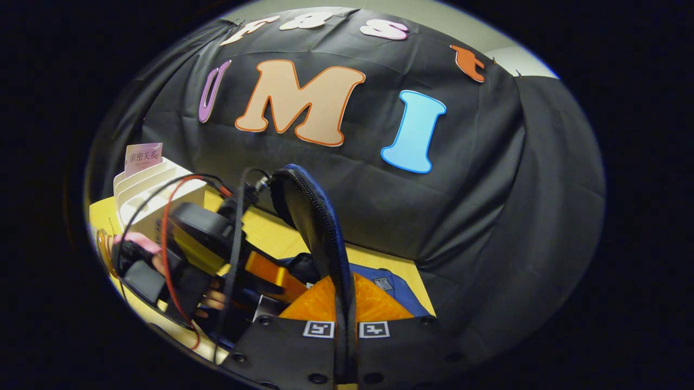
Looking through the camera, the spot at pixel [382, 255] is about 59.1 cm away.
The spot at pixel [465, 150] is at a depth of 45.8 cm.
Measured from the camera, the spot at pixel [328, 219] is 10.4 cm away.
The camera is separated from the spot at pixel [365, 258] by 54.6 cm.
The distance of the spot at pixel [328, 219] from the spot at pixel [465, 150] is about 57.6 cm.
The photo places the spot at pixel [421, 85] at a depth of 41.5 cm.
The camera's distance to the spot at pixel [485, 241] comes out to 52.7 cm.
From the spot at pixel [421, 85] to the spot at pixel [394, 175] it is 37.3 cm.
